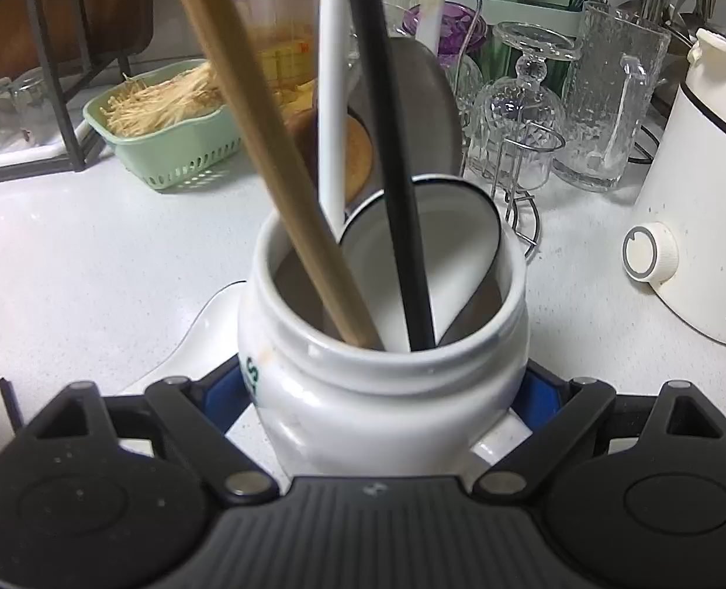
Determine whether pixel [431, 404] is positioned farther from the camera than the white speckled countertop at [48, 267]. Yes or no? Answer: No
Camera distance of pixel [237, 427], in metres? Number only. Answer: 0.200
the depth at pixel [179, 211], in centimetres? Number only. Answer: 30.7
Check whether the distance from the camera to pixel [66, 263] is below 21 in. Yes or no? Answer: Yes
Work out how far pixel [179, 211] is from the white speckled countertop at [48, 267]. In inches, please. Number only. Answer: 4.5
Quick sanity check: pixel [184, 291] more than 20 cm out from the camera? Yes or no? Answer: Yes
